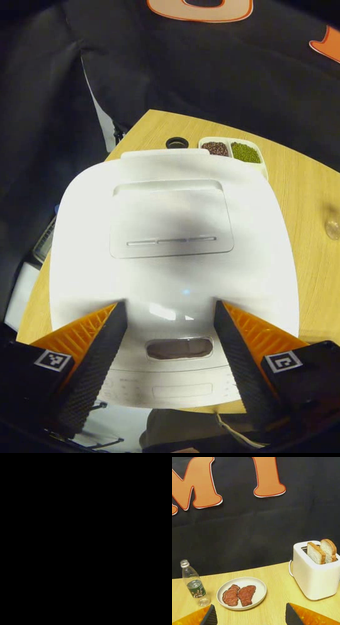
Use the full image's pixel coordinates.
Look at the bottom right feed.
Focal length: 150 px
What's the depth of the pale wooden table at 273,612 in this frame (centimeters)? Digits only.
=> 44.4
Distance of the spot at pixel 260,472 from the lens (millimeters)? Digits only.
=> 692
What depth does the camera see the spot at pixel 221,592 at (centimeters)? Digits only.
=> 56.9
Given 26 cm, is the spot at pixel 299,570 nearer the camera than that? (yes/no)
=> no
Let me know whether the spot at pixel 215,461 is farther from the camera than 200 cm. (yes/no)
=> no
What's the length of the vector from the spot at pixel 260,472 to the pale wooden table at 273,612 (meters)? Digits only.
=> 0.715
